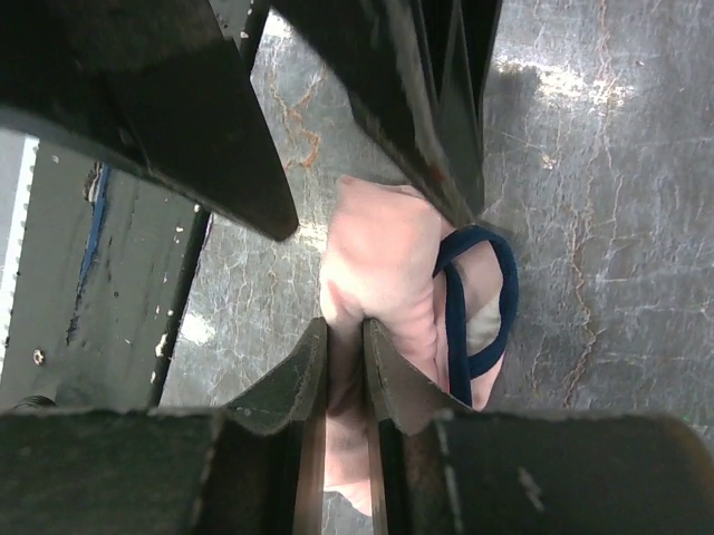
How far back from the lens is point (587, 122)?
13.6 centimeters
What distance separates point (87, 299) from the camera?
23.1 centimeters
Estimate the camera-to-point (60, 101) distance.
8.6 centimeters
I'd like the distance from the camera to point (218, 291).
19.9 centimeters
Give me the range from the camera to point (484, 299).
15.0 centimeters
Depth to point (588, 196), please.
13.7 centimeters
